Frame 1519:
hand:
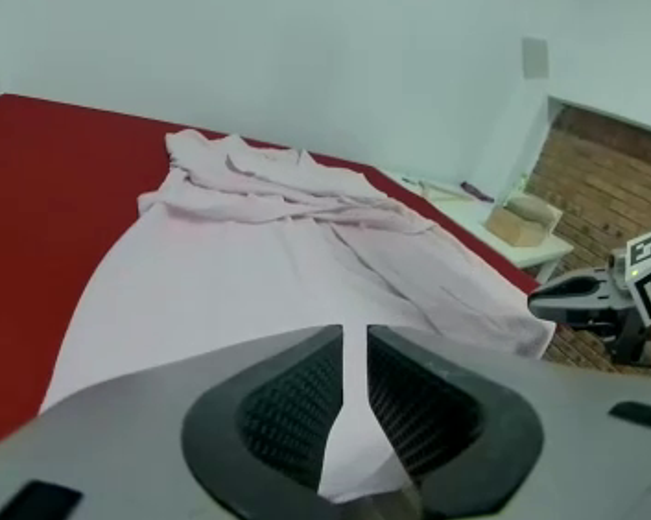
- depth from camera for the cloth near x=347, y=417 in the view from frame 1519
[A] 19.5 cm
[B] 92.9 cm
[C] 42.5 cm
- A
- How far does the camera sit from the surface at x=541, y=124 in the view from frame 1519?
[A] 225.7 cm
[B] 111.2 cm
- B
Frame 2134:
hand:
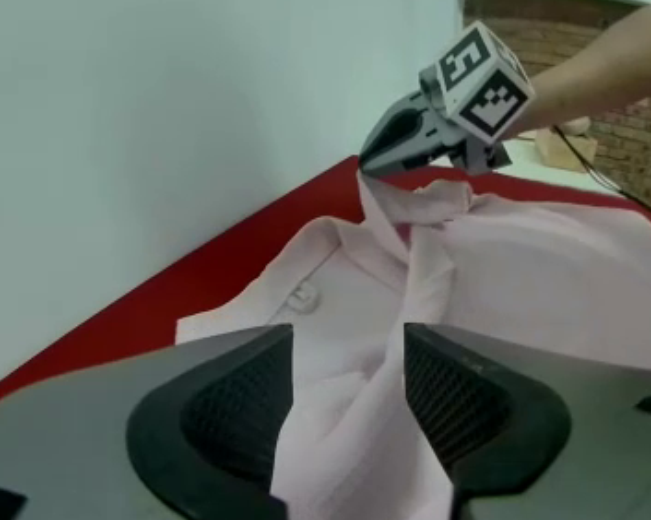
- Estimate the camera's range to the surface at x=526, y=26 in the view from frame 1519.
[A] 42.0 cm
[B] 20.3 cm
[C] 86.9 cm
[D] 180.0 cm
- C
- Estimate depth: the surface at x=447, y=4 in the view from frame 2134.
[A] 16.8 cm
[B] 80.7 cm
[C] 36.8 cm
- B
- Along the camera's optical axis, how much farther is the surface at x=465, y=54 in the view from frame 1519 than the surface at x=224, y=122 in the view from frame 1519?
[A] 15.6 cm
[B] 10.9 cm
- A
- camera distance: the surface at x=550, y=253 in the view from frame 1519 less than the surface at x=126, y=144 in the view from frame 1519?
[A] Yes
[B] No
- B
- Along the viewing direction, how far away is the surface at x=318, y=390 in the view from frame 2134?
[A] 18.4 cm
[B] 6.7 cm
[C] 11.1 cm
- A
